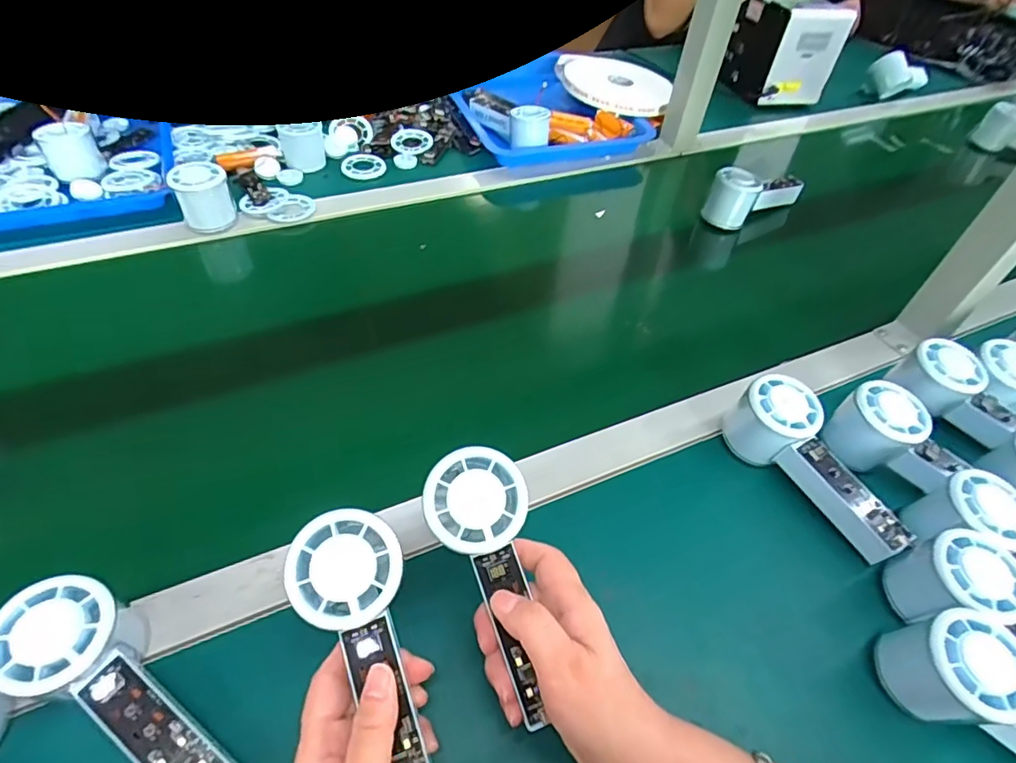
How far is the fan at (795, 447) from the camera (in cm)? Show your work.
Edges: (738, 400), (913, 539)
Physical size ≈ 17.7 cm
Size in the image = √((913 - 738)² + (539 - 400)²) = 223 px
Focal length ≈ 550 px
Distance from the camera = focal length · physical size / size in the image = 550 · 17.7 / 223 = 43.7 cm
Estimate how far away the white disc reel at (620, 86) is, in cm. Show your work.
Edges: (554, 69), (670, 98)
Physical size ≈ 18.6 cm
Size in the image = √((670 - 554)² + (98 - 69)²) = 120 px
Distance from the camera = focal length · physical size / size in the image = 550 · 18.6 / 120 = 85.2 cm
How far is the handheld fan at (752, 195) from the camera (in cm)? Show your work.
Edges: (707, 196), (799, 195)
Physical size ≈ 11.9 cm
Size in the image = √((799 - 707)² + (196 - 195)²) = 92 px
Distance from the camera = focal length · physical size / size in the image = 550 · 11.9 / 92 = 71.1 cm
